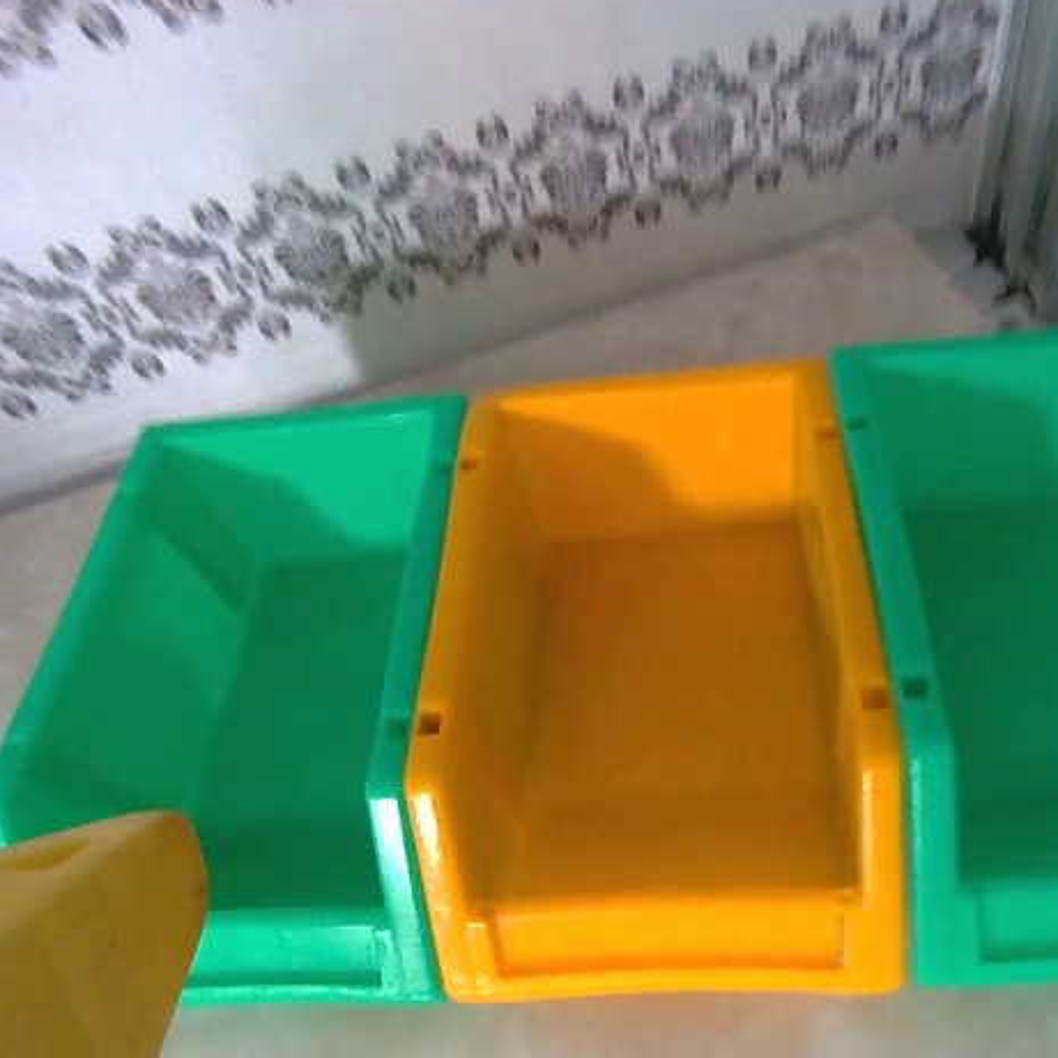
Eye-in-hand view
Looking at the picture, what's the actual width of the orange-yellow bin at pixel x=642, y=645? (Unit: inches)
4.7 in
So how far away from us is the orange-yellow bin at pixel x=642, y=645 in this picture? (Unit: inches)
12.9 in
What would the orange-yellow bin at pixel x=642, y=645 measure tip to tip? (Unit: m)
0.180 m
